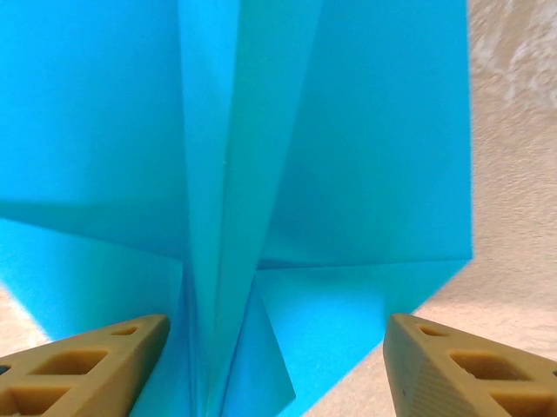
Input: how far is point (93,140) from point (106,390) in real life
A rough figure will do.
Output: approximately 62 millimeters
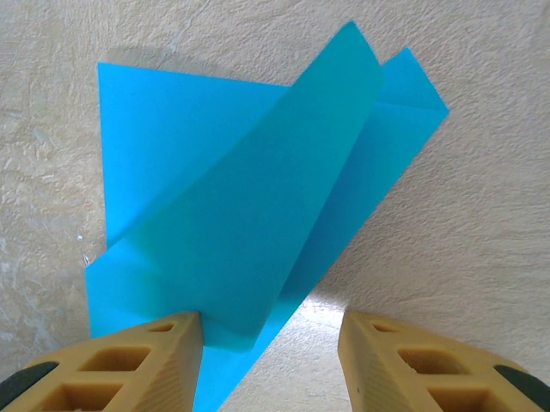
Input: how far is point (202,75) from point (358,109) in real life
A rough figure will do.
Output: approximately 38 millimeters
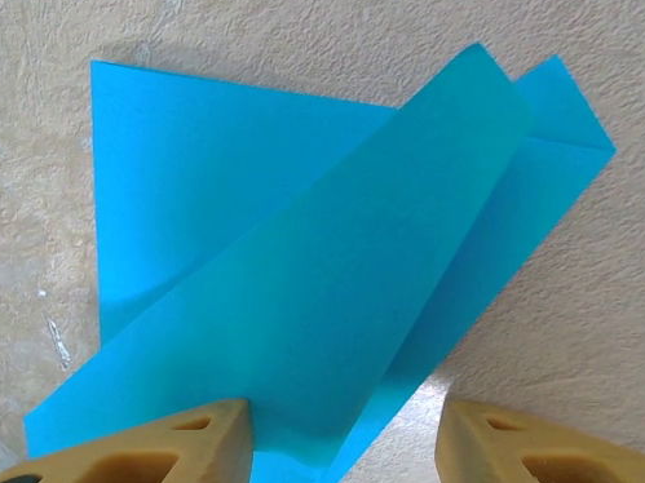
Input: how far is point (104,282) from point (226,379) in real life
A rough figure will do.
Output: approximately 32 millimeters
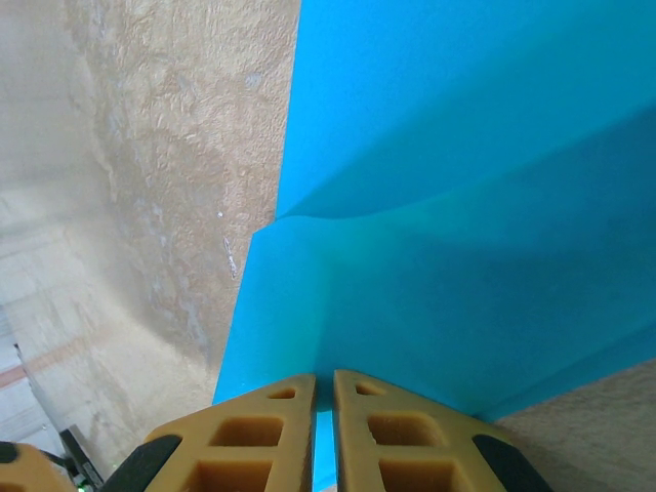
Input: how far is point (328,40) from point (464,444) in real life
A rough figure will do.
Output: approximately 67 millimeters
